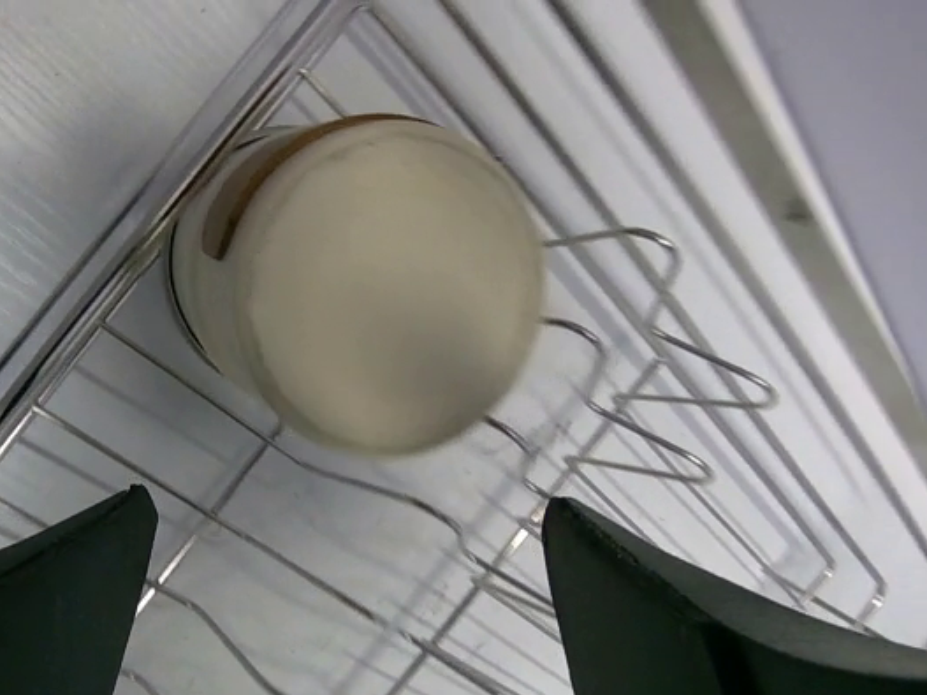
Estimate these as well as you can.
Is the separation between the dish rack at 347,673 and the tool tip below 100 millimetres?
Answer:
No.
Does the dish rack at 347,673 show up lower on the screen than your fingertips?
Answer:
Yes.
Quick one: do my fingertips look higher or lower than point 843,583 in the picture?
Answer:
Higher.
